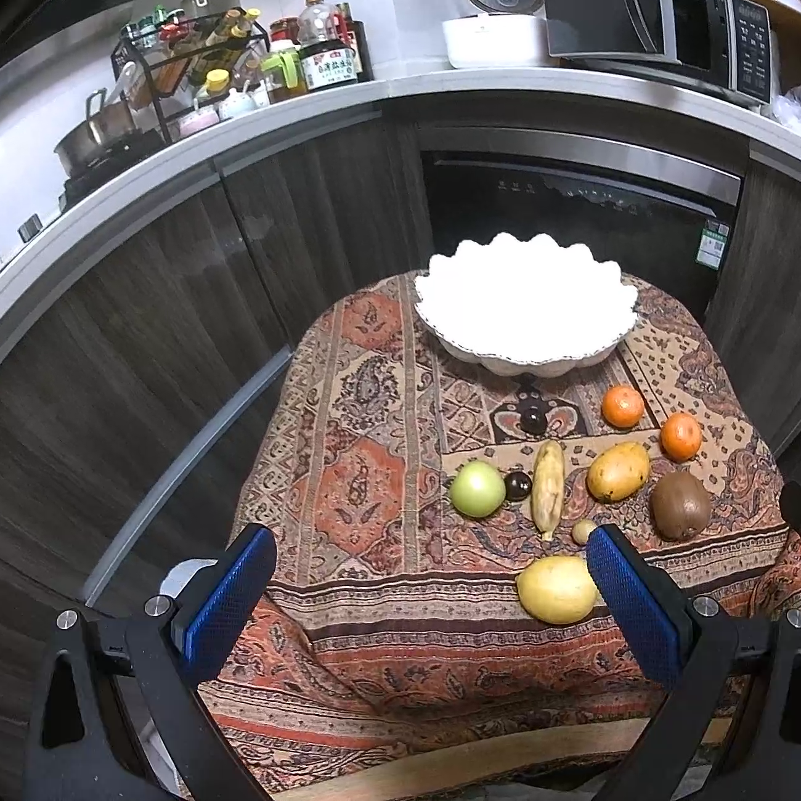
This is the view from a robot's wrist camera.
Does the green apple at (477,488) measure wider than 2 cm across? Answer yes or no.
Yes.

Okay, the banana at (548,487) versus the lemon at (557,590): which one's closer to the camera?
The lemon.

